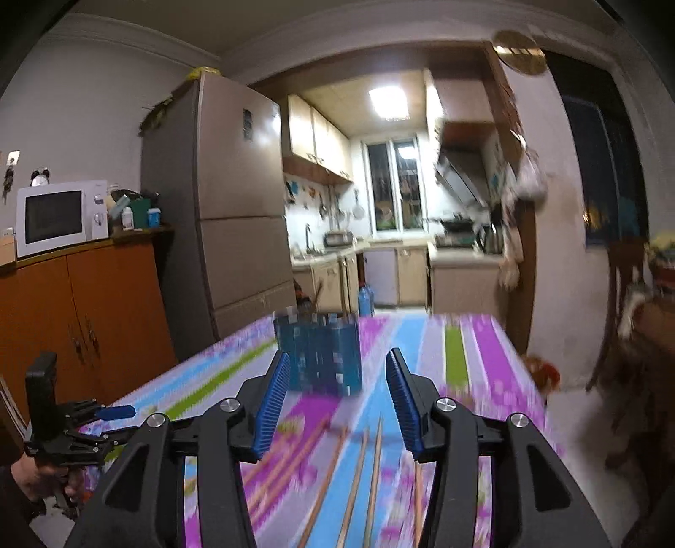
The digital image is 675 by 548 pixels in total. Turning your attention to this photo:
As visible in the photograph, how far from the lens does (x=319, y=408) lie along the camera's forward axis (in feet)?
1.284

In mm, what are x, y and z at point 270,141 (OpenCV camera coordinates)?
(-338, -748, 1161)

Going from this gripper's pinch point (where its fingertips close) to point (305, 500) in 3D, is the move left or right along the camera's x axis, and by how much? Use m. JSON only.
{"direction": "left", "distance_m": 0.035}

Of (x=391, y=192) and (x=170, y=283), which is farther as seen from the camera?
(x=391, y=192)

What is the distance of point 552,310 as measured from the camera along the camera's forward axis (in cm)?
104.1

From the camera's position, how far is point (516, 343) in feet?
4.136

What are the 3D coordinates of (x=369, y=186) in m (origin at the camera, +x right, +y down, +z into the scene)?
(0.459, -1.385, 3.380)

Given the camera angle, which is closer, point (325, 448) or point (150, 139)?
point (325, 448)

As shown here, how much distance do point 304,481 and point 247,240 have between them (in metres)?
0.997

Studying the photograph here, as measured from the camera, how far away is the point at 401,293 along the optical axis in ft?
10.102

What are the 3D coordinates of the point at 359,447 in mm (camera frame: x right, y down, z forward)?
(31, 211, 296)

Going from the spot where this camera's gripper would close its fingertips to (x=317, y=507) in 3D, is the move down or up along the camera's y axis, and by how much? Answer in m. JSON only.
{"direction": "down", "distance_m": 0.197}

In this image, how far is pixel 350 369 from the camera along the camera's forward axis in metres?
0.410

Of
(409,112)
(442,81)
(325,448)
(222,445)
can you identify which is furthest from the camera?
(409,112)

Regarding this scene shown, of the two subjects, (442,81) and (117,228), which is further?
(442,81)

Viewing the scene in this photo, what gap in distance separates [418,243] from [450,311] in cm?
155.8

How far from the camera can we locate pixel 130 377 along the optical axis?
744 millimetres

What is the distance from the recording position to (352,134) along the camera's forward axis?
3.084 m

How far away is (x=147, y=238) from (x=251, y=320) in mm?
584

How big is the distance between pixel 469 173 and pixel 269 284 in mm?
1784

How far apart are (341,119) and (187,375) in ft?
9.877

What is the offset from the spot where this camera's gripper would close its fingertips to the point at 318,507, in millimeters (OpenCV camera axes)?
(-19, 197, 72)

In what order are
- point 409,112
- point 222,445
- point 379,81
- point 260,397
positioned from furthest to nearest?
point 409,112
point 379,81
point 260,397
point 222,445

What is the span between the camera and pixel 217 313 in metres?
0.930

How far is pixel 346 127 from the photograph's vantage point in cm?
282.9

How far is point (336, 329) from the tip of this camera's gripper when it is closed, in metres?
0.261

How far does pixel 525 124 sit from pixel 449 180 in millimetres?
1531
